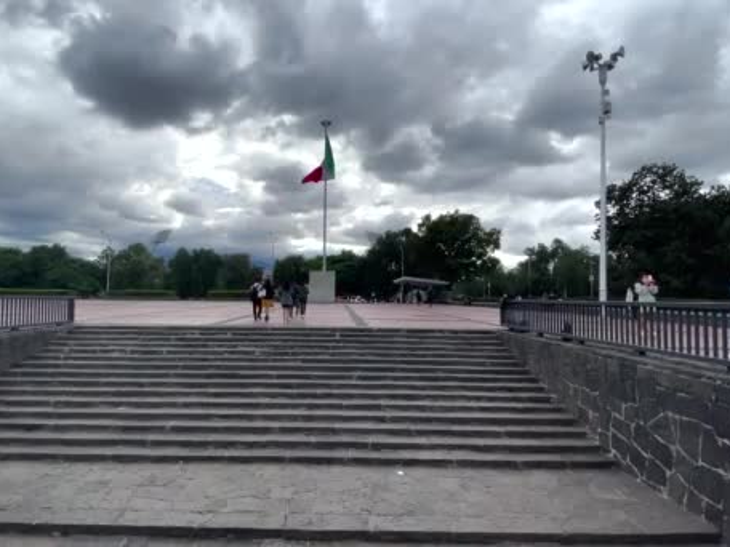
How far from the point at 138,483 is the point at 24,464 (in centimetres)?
167

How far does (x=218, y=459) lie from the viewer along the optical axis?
6437mm

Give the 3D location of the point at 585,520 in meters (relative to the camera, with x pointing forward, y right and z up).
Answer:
(5.15, 2.00, -2.26)

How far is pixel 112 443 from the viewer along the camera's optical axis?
21.9 feet

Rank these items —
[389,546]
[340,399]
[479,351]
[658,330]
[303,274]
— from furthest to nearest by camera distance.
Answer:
1. [303,274]
2. [479,351]
3. [340,399]
4. [658,330]
5. [389,546]

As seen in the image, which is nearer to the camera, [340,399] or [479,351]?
[340,399]

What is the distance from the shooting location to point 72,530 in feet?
15.1

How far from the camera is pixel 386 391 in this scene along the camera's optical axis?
855 centimetres

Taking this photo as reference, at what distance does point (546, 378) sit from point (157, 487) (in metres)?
5.92

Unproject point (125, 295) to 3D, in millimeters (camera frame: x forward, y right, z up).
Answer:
(45382, -20411, -1851)

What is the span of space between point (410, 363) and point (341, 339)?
63.5 inches

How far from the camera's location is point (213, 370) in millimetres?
8986

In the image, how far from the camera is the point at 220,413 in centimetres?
755

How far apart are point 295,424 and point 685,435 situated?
14.6ft

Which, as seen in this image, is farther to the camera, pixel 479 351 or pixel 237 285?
pixel 237 285

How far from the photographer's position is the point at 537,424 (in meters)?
7.69

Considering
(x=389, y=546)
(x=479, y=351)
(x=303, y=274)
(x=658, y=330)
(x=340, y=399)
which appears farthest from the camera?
(x=303, y=274)

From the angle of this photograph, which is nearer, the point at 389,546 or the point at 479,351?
the point at 389,546

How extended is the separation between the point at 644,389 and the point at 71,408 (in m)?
7.40

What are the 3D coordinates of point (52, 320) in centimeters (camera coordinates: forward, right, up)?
(1041, -618, -93)

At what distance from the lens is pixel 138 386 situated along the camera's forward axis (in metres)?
8.36

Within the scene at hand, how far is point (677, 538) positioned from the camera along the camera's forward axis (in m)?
4.88

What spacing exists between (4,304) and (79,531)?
593 cm
